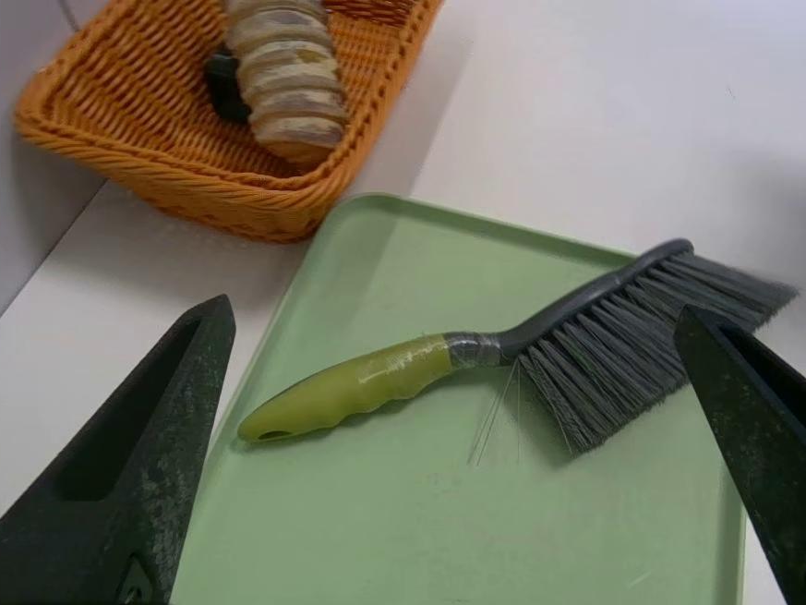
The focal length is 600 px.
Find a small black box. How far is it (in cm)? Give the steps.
Pixel: (224, 84)
Opposite edges: (216, 50), (233, 122)
Size in the image = sqrt((233 - 216)^2 + (122 - 50)^2) = 74 px
True size: about 4.7 cm
Depth = focal length * true size / size in the image = 600 * 4.7 / 74 = 38.1 cm
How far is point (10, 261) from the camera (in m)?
0.36
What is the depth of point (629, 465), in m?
0.31
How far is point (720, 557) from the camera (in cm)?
29.0
